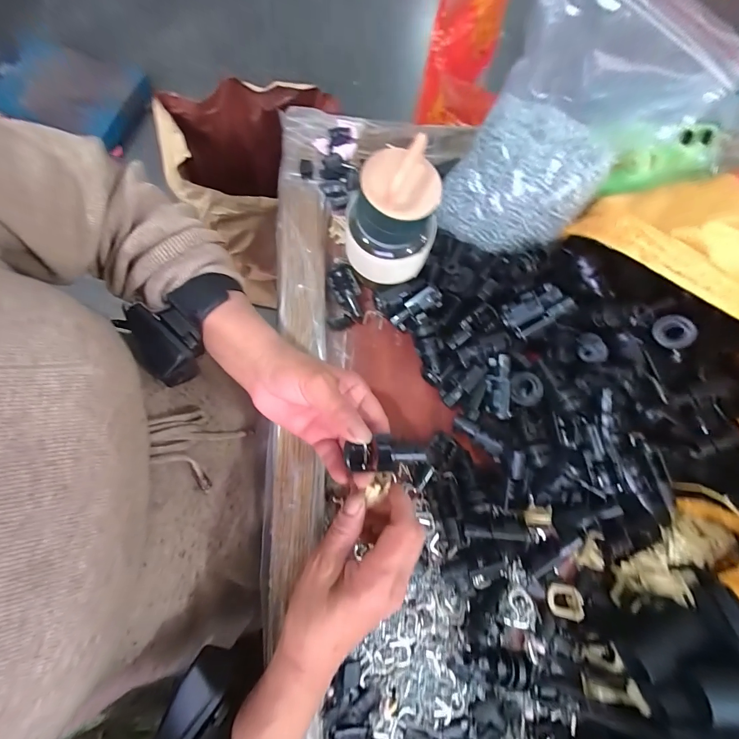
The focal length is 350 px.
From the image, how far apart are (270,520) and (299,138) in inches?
15.07

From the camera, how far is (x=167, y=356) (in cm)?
26.2

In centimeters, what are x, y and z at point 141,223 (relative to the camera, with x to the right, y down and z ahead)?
(-16.8, -10.7, 25.6)

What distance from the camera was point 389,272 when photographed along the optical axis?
308 millimetres

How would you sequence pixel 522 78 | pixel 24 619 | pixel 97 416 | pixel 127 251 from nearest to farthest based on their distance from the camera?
pixel 24 619
pixel 97 416
pixel 127 251
pixel 522 78

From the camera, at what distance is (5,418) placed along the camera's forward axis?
0.531 feet

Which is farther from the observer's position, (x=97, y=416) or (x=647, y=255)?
(x=647, y=255)

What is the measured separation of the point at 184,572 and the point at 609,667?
344 mm

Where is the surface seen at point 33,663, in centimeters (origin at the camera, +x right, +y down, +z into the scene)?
(-14.8, 12.9, 15.3)

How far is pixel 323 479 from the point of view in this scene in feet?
0.987

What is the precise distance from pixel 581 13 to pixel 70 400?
40.4 centimetres

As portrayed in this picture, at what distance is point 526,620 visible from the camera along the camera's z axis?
0.982 ft

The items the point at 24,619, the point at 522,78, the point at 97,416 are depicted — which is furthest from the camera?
the point at 522,78

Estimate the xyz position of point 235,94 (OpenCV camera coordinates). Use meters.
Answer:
(-0.239, -0.490, 0.619)

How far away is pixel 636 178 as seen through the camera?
345 mm

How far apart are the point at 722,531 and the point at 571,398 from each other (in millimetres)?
171

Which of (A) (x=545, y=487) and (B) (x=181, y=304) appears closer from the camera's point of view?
(B) (x=181, y=304)

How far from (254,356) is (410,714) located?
1.016 feet

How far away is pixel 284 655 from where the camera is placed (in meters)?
0.212

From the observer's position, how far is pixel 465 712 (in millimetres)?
276

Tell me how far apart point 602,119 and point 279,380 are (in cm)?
33.1

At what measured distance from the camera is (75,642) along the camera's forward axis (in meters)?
0.166

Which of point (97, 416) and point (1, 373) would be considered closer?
point (1, 373)
